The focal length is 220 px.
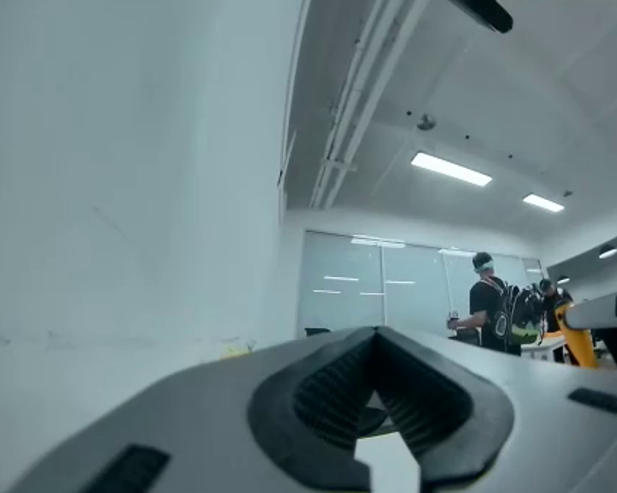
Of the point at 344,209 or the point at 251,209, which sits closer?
the point at 251,209

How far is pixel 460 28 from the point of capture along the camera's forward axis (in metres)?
1.18

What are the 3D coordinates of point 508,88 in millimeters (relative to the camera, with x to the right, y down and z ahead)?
(2265, -1903, 1508)

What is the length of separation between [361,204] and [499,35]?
2.69m

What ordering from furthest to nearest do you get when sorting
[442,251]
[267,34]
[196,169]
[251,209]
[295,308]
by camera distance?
[442,251]
[295,308]
[251,209]
[267,34]
[196,169]

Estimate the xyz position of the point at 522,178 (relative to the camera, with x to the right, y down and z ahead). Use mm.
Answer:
(3693, -1152, 2568)

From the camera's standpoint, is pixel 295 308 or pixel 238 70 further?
pixel 295 308

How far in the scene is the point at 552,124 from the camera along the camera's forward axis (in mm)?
1644

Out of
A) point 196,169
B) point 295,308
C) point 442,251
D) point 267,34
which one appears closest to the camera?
point 196,169

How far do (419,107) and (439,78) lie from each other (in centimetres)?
48.0

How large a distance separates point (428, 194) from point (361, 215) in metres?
1.32

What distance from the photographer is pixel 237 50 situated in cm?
33.2

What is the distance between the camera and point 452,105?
1.99 m

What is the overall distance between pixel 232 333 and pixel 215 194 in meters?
0.50

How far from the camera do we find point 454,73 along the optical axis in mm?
1627

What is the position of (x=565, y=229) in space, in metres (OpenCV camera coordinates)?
(5.427, -0.205, 2.716)

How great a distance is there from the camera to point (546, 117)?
1.59m

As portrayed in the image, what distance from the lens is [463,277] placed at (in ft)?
9.11

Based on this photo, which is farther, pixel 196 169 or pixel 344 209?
pixel 344 209

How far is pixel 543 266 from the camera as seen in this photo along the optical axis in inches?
122.23

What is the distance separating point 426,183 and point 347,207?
1.47m

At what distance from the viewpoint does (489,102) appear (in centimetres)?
178.2

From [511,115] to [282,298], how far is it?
3779mm
